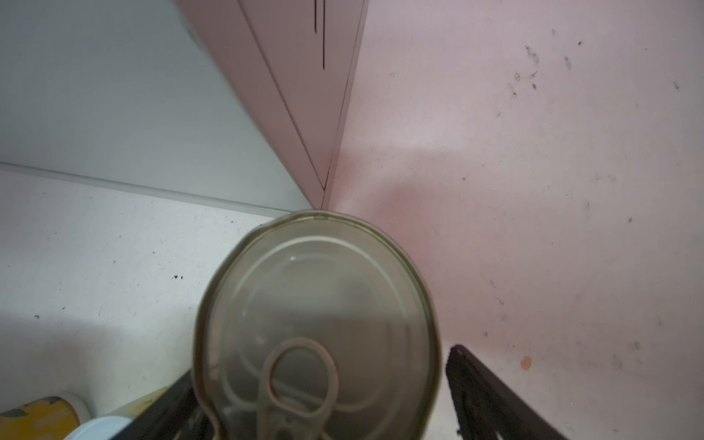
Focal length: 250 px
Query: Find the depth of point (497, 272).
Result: Approx. 169 mm
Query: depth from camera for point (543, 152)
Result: Approx. 186 mm
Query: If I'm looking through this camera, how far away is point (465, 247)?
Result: Approx. 176 mm
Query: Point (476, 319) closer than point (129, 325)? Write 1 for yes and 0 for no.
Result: 1
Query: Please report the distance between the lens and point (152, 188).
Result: Approx. 202 mm
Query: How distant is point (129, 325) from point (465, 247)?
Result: Approx. 261 mm
